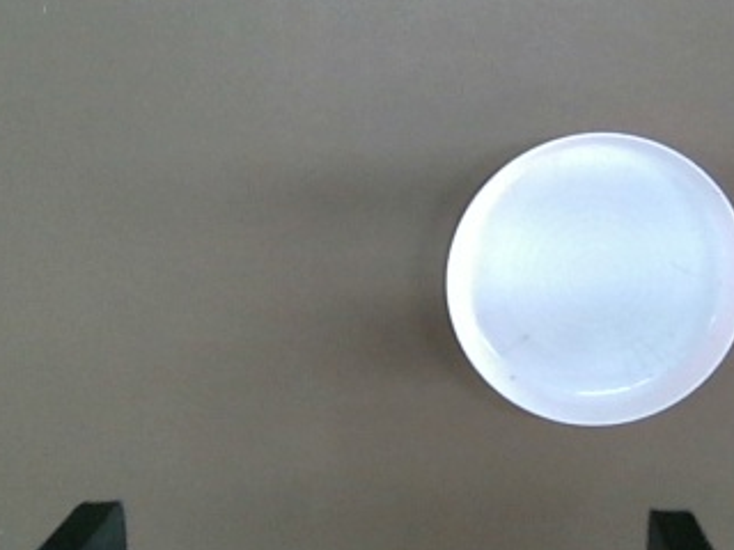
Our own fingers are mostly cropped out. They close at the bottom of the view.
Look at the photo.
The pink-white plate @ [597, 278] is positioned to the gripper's right.
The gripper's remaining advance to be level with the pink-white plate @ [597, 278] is 39.2 cm.
